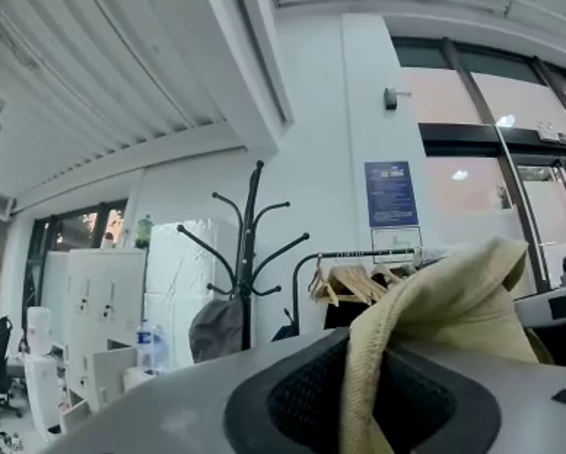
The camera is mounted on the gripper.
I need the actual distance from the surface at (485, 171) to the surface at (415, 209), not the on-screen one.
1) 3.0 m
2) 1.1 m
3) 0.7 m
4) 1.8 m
2)
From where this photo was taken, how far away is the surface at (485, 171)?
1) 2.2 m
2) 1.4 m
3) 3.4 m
2)
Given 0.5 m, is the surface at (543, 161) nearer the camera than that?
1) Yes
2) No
2)
